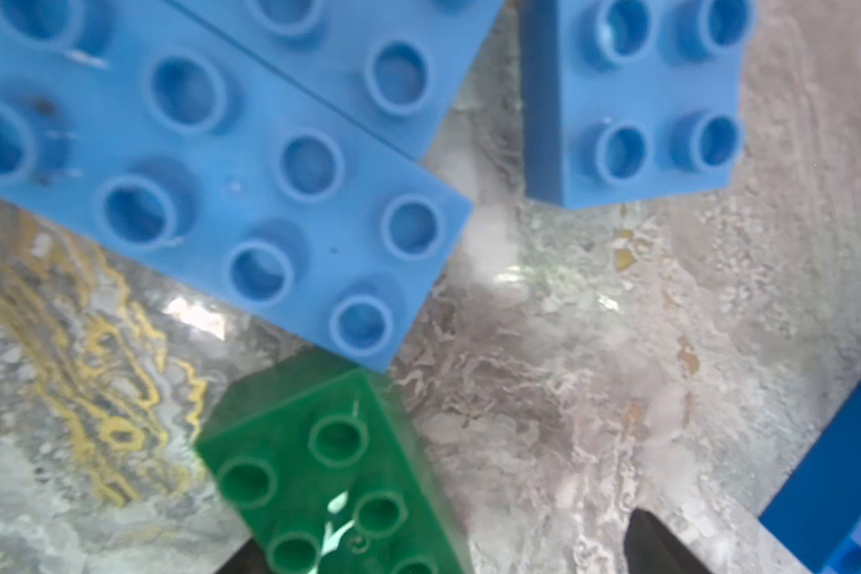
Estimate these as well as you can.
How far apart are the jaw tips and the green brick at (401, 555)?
~23 mm.
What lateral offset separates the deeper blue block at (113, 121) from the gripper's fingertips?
Left: 45 mm.
